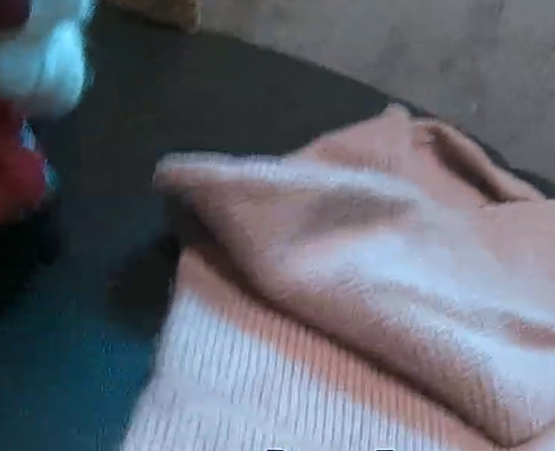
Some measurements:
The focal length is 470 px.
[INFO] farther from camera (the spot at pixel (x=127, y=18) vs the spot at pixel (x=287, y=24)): The spot at pixel (x=287, y=24).
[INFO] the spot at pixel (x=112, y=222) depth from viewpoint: 0.199 meters.
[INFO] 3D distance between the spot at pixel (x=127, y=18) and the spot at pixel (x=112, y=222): 0.330 meters.
